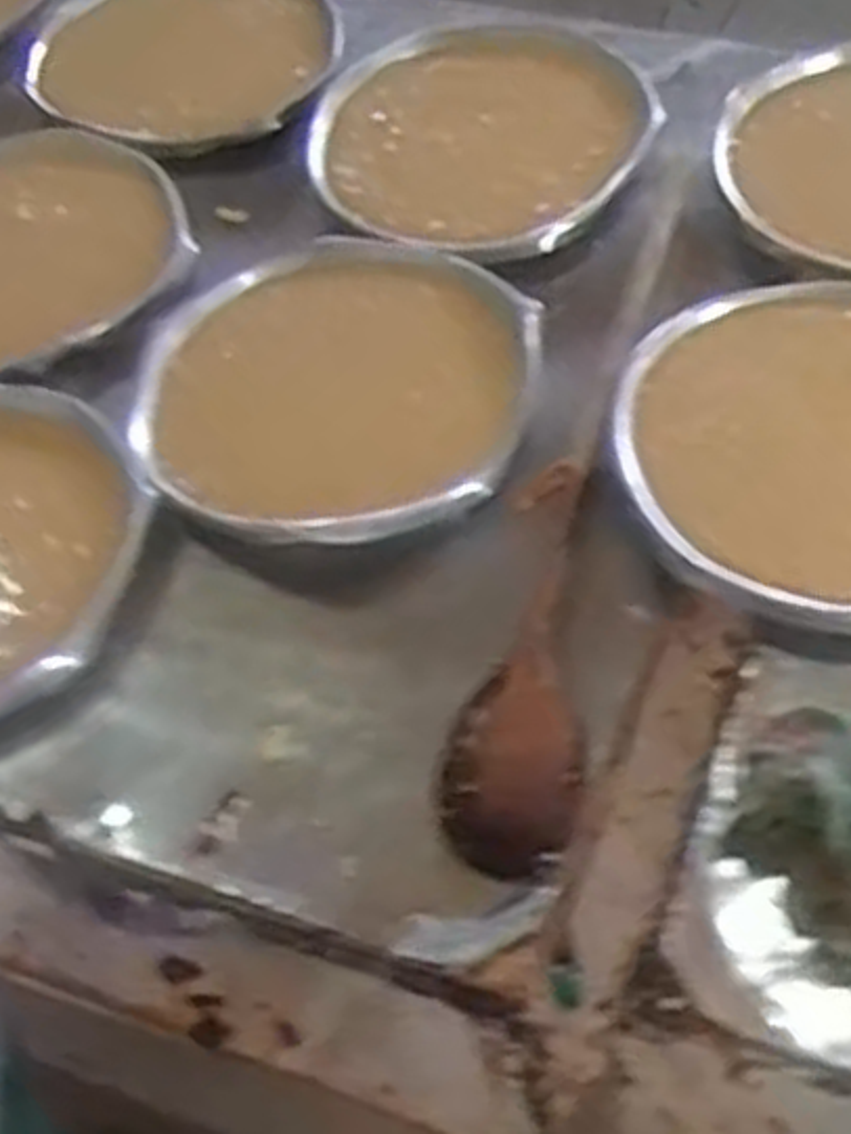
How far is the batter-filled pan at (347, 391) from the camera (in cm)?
74.3
